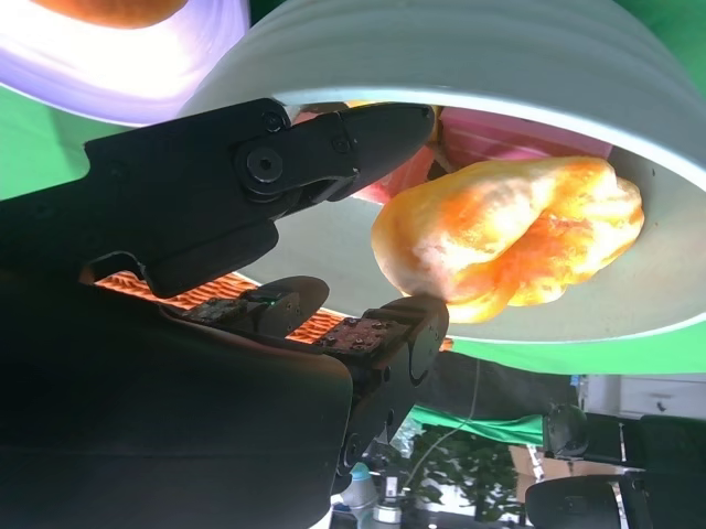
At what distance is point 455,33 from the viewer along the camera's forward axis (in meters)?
0.082

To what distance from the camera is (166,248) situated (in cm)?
7.0

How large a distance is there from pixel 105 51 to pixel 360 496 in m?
1.515

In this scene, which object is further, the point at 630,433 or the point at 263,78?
the point at 630,433

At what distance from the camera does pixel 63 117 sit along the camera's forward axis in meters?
0.285

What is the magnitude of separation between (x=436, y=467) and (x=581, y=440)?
4.272 metres

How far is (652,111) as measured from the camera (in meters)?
0.084

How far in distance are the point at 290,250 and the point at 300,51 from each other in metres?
0.137

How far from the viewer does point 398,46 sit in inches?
3.23

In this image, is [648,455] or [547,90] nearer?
[547,90]

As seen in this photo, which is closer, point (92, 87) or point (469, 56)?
point (469, 56)

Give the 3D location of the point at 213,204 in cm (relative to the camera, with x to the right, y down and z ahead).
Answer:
(-2.5, -1.0, 7.5)

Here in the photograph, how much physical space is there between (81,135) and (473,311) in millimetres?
302

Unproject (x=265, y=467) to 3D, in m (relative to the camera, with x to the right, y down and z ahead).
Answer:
(-0.014, 0.031, 0.065)

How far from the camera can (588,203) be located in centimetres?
14.7

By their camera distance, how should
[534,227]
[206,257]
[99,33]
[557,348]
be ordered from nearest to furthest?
[206,257]
[534,227]
[99,33]
[557,348]

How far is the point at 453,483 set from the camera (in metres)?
4.114

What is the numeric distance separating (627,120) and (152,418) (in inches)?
3.67

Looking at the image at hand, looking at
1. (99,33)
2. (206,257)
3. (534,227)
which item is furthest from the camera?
(99,33)

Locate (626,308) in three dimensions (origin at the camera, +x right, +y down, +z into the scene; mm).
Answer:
(110, 18, 175)

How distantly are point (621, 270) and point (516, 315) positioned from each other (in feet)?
0.174

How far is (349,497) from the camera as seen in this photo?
147.6cm

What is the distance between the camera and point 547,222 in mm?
156
